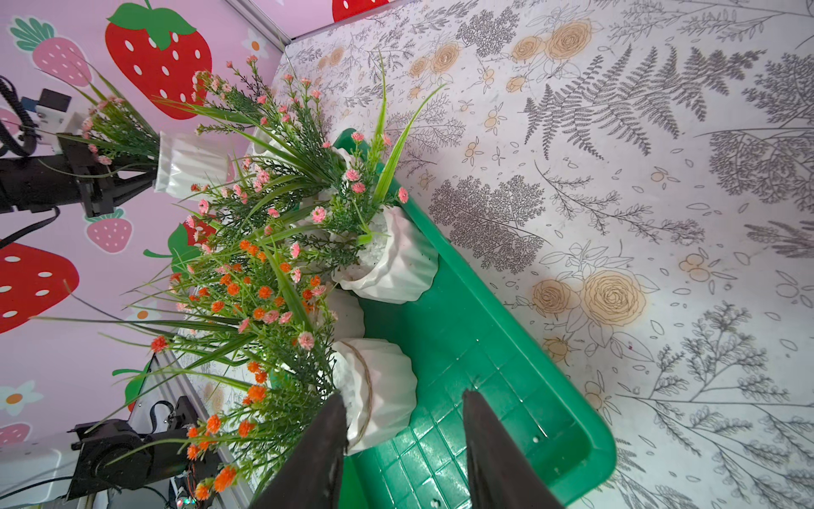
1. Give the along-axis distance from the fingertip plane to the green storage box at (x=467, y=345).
14.0 centimeters
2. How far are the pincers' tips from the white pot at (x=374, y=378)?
15.6 centimeters
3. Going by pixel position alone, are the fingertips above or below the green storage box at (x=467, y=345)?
Below
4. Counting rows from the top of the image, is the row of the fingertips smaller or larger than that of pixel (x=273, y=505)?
Smaller
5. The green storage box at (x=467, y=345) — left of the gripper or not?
No
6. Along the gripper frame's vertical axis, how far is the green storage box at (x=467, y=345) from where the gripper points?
10.6 centimeters down
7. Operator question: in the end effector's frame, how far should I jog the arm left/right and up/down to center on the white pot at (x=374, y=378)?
2.5 centimeters left; 11.1 centimeters down
